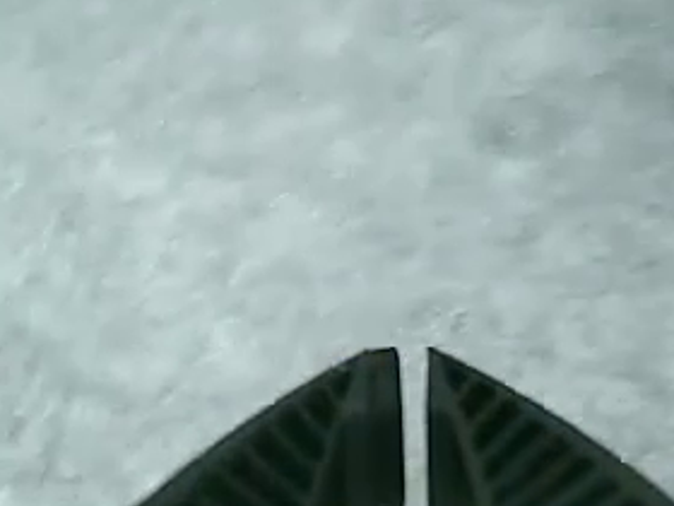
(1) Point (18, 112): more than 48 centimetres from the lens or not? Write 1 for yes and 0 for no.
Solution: 0
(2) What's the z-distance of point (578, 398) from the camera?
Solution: Its depth is about 24 centimetres.
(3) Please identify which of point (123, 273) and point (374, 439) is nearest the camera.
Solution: Point (374, 439), it seems.
